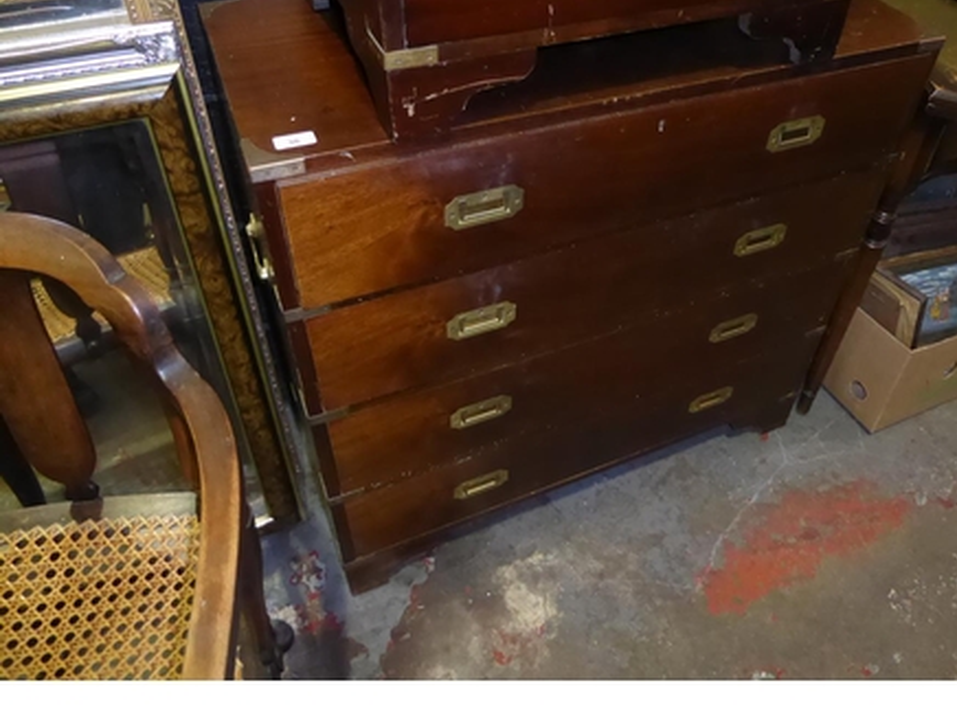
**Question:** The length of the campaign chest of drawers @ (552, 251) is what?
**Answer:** The length of the campaign chest of drawers @ (552, 251) is about 2.8 feet.

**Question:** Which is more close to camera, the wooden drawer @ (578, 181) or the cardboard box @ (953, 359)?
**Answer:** Of the cardboard box @ (953, 359) and the wooden drawer @ (578, 181), the one nearer the lens is the wooden drawer.

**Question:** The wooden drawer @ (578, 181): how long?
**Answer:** Measured end to end, the wooden drawer @ (578, 181) is approximately 2.7 feet.

